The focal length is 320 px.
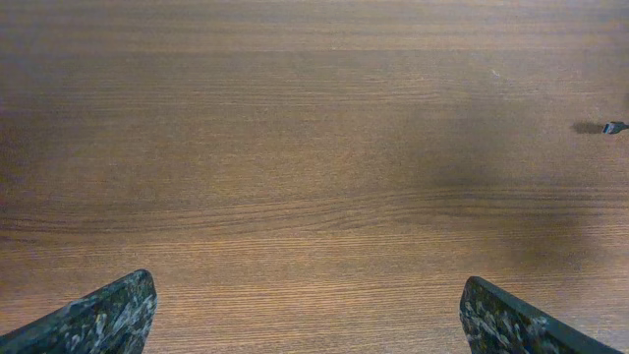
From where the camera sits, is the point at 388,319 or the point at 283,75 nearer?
the point at 388,319

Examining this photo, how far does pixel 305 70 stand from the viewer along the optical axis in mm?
446

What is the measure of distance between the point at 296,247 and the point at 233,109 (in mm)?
196

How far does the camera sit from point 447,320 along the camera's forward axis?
0.30 metres

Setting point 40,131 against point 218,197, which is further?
point 40,131

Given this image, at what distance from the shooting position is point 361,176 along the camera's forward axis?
1.202 ft

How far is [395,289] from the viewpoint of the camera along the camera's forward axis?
307 mm

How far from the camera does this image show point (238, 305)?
0.958 feet

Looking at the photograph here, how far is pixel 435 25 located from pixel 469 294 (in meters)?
0.53

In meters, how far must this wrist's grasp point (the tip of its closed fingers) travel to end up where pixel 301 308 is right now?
0.22

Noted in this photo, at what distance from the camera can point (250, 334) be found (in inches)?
11.06

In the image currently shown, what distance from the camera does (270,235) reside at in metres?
0.33

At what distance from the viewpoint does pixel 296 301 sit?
11.69 inches

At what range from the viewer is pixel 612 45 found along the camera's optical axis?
51.2 centimetres

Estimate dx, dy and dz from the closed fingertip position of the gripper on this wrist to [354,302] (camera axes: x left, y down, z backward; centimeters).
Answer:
(-3.8, 8.4, -20.4)

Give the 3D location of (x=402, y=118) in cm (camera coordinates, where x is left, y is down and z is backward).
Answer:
(-11.3, -7.6, -41.2)

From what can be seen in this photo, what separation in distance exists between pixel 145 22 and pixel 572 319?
64.9 cm

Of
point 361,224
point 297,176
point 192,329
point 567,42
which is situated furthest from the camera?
point 567,42

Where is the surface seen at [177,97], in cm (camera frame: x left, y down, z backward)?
(17.8, -10.3, -40.9)

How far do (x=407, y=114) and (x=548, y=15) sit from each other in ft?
1.21

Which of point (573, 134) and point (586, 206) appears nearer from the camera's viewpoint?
point (586, 206)

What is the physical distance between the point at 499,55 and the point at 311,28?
0.29 meters

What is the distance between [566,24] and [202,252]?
669 mm

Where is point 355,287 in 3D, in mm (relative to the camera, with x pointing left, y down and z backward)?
(-38, 106, -306)

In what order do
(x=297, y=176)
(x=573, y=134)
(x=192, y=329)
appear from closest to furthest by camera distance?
1. (x=192, y=329)
2. (x=297, y=176)
3. (x=573, y=134)

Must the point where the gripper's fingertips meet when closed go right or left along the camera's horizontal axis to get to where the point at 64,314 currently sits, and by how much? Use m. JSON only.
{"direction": "left", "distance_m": 0.051}

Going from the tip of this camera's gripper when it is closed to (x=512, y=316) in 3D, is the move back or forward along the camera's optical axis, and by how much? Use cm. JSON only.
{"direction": "back", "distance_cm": 2.1}
